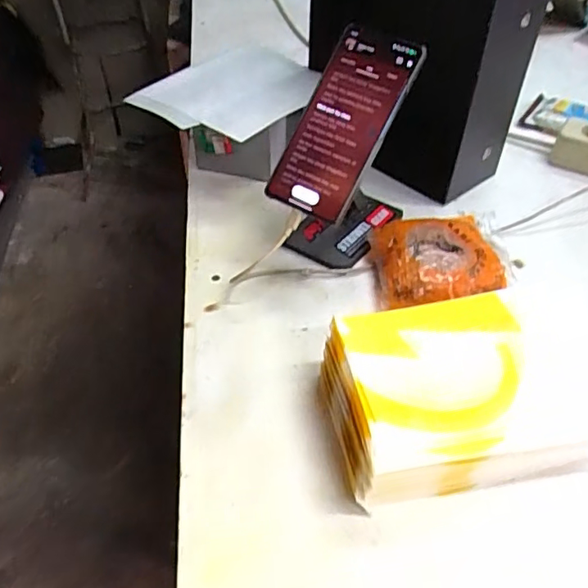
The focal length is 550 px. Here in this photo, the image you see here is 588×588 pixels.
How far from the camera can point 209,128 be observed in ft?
1.904

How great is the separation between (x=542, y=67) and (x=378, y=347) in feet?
2.100

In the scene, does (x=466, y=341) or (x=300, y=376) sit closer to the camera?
(x=466, y=341)

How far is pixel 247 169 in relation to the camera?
64.3 centimetres

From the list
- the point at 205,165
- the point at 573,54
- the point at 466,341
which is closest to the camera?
the point at 466,341

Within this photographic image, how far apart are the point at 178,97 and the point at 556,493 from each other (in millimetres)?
549

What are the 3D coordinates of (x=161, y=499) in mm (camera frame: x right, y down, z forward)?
(-252, 393, 1056)

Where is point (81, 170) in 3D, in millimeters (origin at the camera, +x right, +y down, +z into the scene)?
(-718, -416, 1873)

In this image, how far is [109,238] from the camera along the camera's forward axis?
169.0 cm

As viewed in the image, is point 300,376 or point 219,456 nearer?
point 219,456

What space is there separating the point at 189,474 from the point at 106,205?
1527 mm

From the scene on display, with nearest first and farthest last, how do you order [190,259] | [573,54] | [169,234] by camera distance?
[190,259]
[573,54]
[169,234]

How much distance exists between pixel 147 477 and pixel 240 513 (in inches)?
31.05

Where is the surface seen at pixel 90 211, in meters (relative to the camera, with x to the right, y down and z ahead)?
(-0.656, -0.265, 1.785)

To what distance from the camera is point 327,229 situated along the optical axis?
558 millimetres

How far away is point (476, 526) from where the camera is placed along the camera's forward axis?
356mm

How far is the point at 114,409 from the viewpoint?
1.241 metres

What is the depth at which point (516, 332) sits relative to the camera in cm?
40.6

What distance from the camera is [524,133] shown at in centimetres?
68.6

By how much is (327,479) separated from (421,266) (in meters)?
0.211

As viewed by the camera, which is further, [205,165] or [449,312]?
[205,165]

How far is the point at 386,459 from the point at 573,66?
0.783 m

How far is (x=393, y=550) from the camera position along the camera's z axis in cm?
34.7
